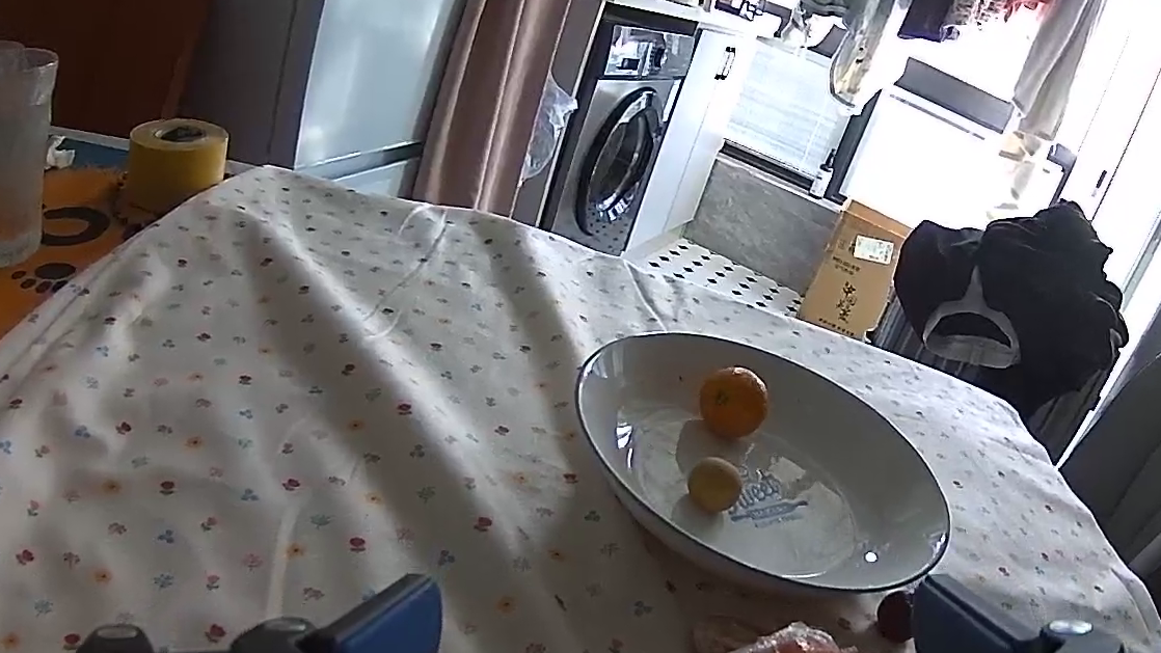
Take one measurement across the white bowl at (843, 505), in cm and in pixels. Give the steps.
Physical span ≈ 19.8 cm
Edges: (577, 379), (937, 559)
Span in pixels = √((937 − 577)² + (559 − 379)²) = 402 px
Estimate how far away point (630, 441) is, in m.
0.391
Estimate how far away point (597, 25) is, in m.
1.552
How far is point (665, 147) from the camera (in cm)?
230.3
